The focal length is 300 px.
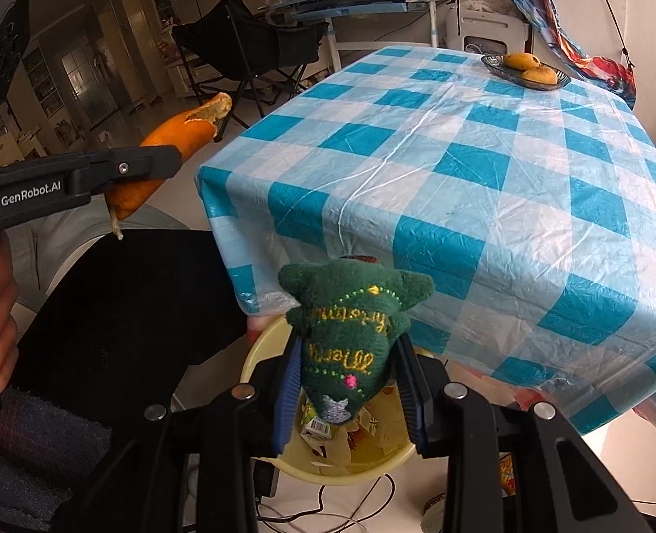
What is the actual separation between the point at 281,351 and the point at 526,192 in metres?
0.329

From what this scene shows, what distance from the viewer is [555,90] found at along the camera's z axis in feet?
0.952

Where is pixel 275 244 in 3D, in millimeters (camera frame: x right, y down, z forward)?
(-50, -21, 278)

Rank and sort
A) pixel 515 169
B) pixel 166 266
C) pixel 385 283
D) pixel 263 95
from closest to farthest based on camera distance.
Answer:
pixel 385 283 → pixel 515 169 → pixel 166 266 → pixel 263 95

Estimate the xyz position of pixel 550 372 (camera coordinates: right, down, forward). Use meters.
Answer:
(0.191, 0.094, 0.194)

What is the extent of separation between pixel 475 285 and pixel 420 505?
1.451ft

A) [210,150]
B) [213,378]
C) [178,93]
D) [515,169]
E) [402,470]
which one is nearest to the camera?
[515,169]

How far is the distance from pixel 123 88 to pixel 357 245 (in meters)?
5.093

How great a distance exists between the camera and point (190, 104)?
209.3 cm

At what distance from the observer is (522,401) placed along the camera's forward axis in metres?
0.295

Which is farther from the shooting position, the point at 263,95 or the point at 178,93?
the point at 178,93

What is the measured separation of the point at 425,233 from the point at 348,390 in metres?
0.111

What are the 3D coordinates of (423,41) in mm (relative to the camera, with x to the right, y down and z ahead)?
(465, -1150, 1142)

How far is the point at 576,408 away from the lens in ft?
0.626

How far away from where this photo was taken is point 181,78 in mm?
2056

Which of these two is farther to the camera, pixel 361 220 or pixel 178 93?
pixel 178 93

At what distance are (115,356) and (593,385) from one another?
426mm

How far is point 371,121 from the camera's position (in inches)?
10.80

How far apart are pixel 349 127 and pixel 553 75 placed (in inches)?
12.87

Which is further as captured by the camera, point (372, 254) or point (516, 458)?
point (372, 254)

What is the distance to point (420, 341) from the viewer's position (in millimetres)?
274

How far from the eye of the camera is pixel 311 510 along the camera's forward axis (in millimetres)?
393

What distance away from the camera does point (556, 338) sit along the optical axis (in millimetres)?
160
